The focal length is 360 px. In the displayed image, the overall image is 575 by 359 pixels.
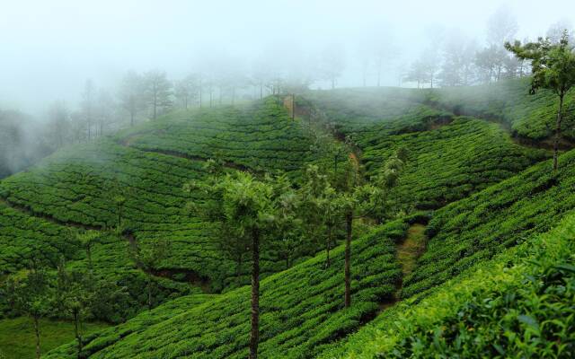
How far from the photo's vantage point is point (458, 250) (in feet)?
65.6

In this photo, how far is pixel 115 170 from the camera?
7019cm

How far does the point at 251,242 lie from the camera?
104 feet

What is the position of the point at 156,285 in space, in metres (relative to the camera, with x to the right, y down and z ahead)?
(-15.17, 12.35, 41.38)

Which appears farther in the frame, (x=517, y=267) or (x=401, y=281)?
(x=401, y=281)

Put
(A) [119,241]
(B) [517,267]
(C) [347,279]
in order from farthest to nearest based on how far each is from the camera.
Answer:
(A) [119,241] > (C) [347,279] > (B) [517,267]

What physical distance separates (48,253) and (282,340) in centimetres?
4452

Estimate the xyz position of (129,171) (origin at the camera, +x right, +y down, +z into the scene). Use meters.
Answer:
(-30.20, -1.46, 68.31)

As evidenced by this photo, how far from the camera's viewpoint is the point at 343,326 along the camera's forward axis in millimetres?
16781

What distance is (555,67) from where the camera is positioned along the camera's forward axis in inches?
837

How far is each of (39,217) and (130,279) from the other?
27.8m

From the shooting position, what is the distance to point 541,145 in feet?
137

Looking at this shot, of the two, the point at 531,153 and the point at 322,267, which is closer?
the point at 322,267

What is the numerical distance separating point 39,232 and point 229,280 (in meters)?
33.8

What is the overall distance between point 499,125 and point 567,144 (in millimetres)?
17672

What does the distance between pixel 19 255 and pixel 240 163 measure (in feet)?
115

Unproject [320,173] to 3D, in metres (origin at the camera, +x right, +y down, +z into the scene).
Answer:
(2.15, -0.38, 23.41)

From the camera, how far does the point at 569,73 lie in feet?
69.2

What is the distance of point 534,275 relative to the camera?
4.61 meters

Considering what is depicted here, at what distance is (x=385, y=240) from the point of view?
82.5ft

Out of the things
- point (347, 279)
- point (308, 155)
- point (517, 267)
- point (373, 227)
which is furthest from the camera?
point (308, 155)

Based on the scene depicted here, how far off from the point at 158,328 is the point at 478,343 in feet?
94.9

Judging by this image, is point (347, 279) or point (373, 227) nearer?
point (347, 279)
